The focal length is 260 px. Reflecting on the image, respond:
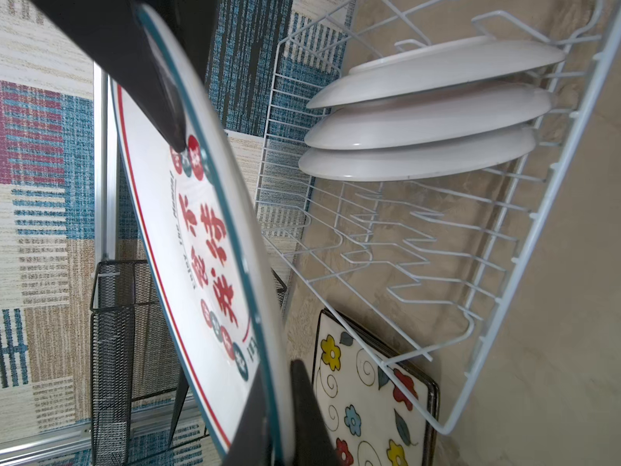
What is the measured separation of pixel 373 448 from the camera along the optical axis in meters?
0.355

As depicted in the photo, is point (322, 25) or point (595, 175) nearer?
point (595, 175)

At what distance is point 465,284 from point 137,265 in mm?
490

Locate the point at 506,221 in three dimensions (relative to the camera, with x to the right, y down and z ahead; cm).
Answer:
(18.8, -1.1, 27.1)

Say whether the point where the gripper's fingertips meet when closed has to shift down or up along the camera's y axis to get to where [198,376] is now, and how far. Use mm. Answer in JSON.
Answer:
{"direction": "down", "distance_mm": 38}

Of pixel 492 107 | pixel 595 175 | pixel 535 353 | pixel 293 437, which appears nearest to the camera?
pixel 293 437

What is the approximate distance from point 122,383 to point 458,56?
1.780 ft

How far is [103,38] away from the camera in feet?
0.194

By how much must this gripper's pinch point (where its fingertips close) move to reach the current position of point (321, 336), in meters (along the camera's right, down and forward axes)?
(0.024, 0.118, 0.359)

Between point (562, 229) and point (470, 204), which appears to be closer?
point (562, 229)

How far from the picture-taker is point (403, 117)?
0.174 meters

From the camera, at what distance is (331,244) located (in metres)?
0.502

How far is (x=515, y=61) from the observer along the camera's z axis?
0.166 meters

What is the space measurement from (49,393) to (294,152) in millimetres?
666

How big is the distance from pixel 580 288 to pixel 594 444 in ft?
0.351

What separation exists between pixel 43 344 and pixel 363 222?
2.000 feet

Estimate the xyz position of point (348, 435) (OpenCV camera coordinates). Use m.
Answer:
(0.053, 0.276, 0.393)

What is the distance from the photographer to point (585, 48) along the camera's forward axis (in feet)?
0.753

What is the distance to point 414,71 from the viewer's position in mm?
174

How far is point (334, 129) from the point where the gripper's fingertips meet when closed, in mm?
165

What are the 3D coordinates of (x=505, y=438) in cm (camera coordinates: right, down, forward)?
(18.1, 18.0, 26.7)

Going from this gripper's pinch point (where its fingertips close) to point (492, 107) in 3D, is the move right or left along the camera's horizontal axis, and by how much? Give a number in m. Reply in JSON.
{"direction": "right", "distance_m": 0.117}

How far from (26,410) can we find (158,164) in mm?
672

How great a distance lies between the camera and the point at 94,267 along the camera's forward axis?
416 mm

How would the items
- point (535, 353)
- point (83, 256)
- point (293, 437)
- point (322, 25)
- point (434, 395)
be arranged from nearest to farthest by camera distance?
point (293, 437) < point (535, 353) < point (434, 395) < point (83, 256) < point (322, 25)

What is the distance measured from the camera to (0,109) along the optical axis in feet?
1.033

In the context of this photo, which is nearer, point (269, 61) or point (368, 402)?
point (368, 402)
